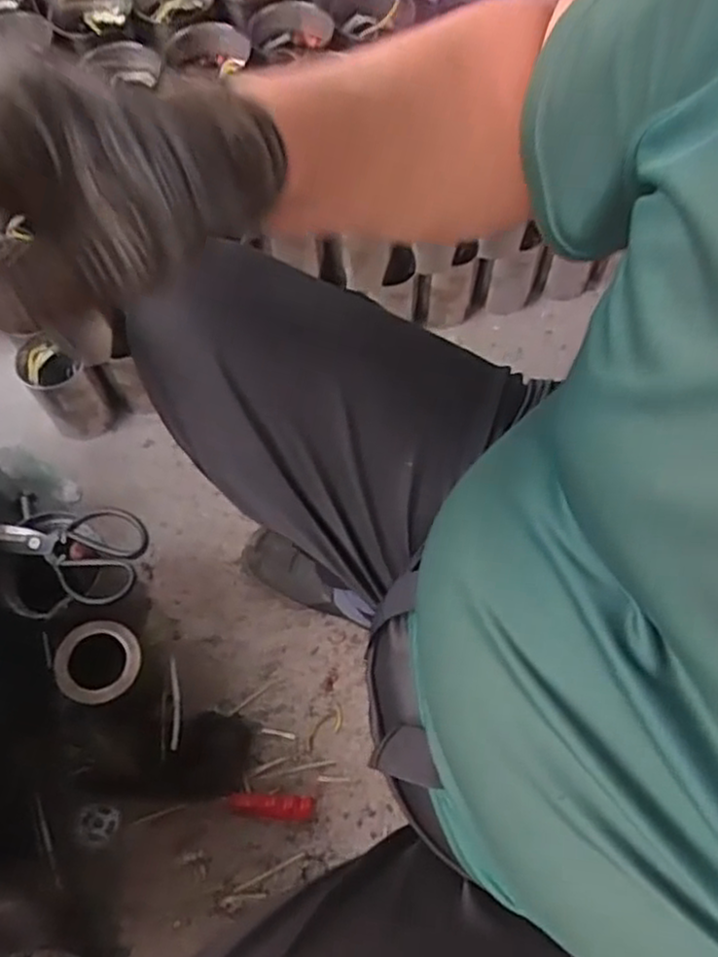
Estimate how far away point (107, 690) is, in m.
0.77
